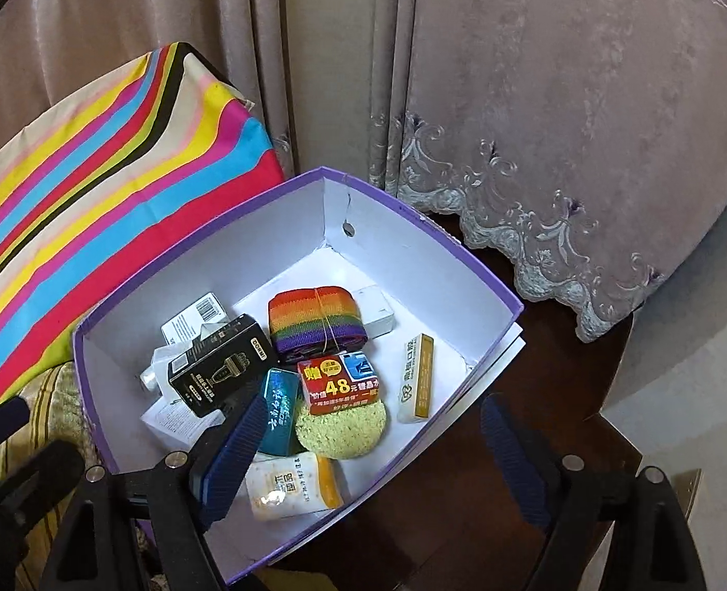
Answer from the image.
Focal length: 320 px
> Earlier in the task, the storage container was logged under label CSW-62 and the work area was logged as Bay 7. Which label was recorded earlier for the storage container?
The label recorded for the storage container was CSW-62.
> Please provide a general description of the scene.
An open white box with a purple rim holds several small cartons and packets, a rainbow-striped roll and a round yellow-green sponge-like item. A brightly striped cloth lies to the left, and greyish-brown curtains hang in the background. Parts of a dark gripper are visible along the lower edge.
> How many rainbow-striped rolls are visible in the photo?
There is one rainbow-striped roll.
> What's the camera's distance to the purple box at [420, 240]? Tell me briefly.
The camera is 10.8 inches from the purple box at [420, 240].
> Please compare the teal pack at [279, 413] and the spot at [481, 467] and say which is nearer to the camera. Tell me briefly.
That's the teal pack.
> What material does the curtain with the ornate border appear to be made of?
The curtain appears to be made of fabric.
